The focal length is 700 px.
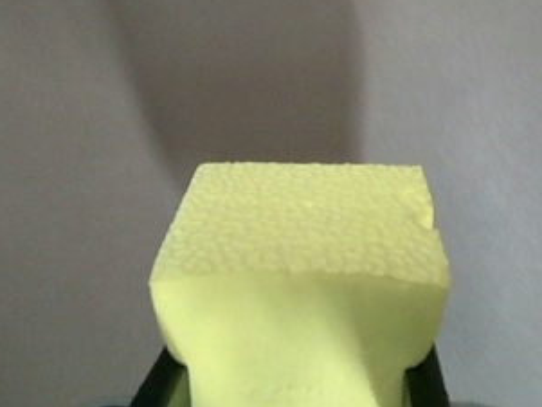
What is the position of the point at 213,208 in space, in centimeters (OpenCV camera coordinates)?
(-1.3, 0.1, 16.0)

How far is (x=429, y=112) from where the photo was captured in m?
0.23

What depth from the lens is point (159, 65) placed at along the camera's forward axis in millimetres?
232

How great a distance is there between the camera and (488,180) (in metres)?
0.24

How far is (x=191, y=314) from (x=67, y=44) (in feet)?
0.42

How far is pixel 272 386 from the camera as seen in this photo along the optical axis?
0.14 meters

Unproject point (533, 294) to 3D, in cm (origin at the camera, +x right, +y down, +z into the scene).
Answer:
(10.0, 3.5, 26.1)

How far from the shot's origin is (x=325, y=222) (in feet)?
0.50

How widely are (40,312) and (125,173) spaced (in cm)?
6.9

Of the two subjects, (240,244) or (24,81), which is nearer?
(240,244)

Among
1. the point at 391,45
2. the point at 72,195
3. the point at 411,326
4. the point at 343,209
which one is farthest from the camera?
the point at 72,195

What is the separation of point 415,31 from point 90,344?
0.563 feet

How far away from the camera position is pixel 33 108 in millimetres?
242

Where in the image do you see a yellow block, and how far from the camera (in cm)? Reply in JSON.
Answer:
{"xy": [299, 364], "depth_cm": 14.0}

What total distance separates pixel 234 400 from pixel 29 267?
0.494 ft

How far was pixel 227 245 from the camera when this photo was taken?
14.4cm

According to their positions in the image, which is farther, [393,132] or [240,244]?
[393,132]

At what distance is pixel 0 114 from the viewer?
244 mm
